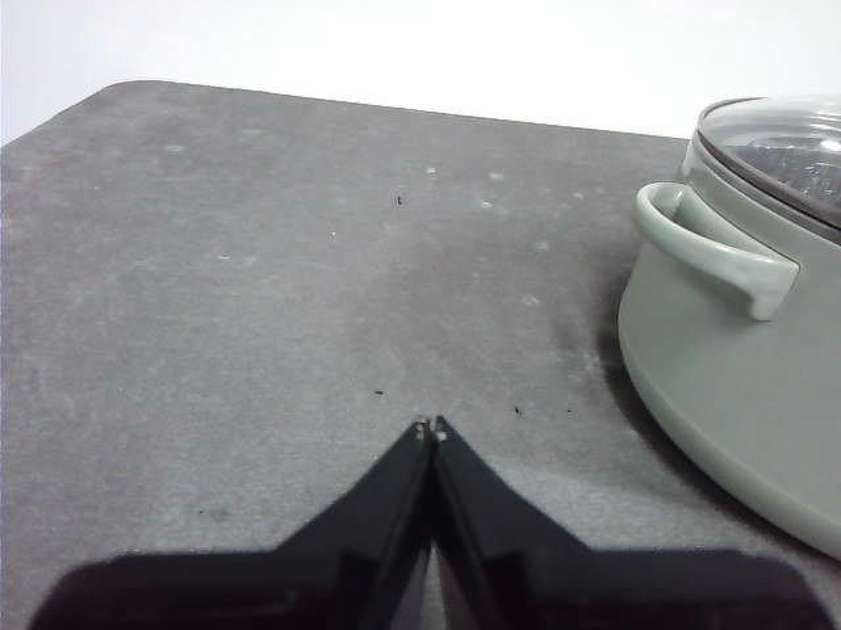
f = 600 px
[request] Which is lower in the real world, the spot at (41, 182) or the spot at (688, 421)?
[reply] The spot at (41, 182).
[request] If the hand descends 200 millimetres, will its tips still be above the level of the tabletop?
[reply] No.
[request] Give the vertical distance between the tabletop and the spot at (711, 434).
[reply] 37 millimetres.
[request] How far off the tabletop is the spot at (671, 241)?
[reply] 117 millimetres.
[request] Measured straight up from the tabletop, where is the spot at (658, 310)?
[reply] 66 millimetres.
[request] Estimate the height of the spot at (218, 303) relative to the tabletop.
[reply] 0 millimetres.
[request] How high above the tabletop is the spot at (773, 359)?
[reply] 85 millimetres.
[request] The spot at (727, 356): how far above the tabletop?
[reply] 75 millimetres.
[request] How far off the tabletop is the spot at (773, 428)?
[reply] 59 millimetres.
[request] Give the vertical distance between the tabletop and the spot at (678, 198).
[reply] 116 millimetres.
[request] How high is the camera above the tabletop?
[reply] 212 millimetres.
